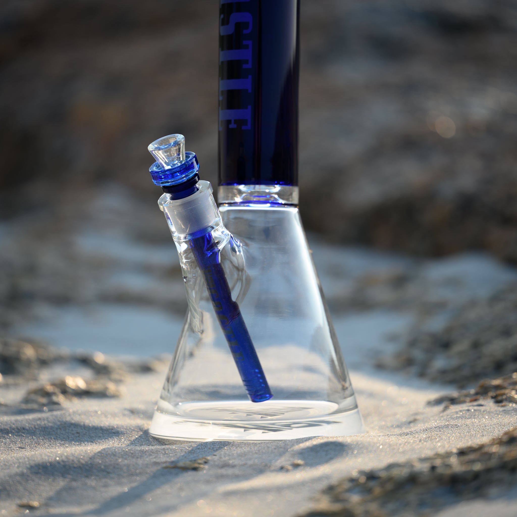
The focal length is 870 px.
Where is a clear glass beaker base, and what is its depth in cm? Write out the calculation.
Position in the image: (255, 421)
Endpoints: (151, 423), (362, 420)
Size in pixels = sqrt((362 - 151)**2 + (423 - 420)**2) = 211 px
Physical size ~ 12.7 cm
Depth = focal length * physical size / size in pixels = 870 * 12.7 / 211 = 52.4 cm
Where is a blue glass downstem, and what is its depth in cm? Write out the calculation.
Position in the image: (208, 254)
Endpoints: (164, 138), (261, 401)
Size in pixels = sqrt((261 - 164)**2 + (401 - 138)**2) = 280 px
Physical size ~ 16.7 cm
Depth = focal length * physical size / size in pixels = 870 * 16.7 / 280 = 51.9 cm
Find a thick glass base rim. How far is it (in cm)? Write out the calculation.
Position in the image: (256, 429)
Endpoints: (149, 431), (363, 426)
Size in pixels = sqrt((363 - 149)**2 + (431 - 426)**2) = 214 px
Physical size ~ 12.9 cm
Depth = focal length * physical size / size in pixels = 870 * 12.9 / 214 = 52.4 cm
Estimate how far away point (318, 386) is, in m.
0.536
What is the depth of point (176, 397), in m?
0.544
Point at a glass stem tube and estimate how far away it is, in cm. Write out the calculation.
Position in the image: (230, 318)
Endpoints: (199, 238), (262, 401)
Size in pixels = sqrt((262 - 199)**2 + (401 - 238)**2) = 175 px
Physical size ~ 10.5 cm
Depth = focal length * physical size / size in pixels = 870 * 10.5 / 175 = 52.2 cm
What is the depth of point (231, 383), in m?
0.532
